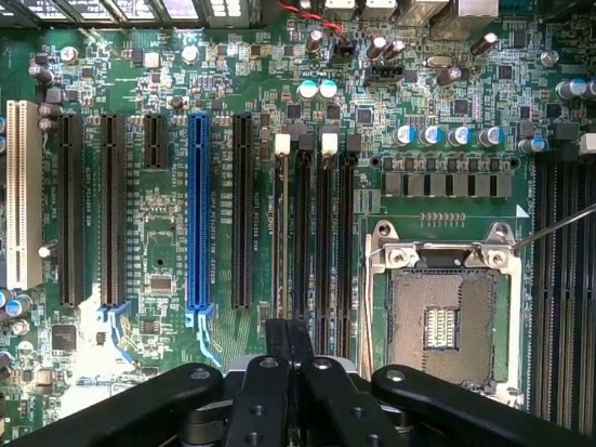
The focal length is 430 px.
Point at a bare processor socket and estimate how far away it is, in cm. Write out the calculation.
Location: (440, 317)
Endpoints: (363, 309), (520, 313)
Size in pixels = sqrt((520 - 363)^2 + (313 - 309)^2) = 157 px
Physical size: about 7.6 cm
Distance = focal length * physical size / size in pixels = 430 * 7.6 / 157 = 20.8 cm
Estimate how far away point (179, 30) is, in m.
0.203
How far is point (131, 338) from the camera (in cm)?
20.7
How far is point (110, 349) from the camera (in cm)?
20.7
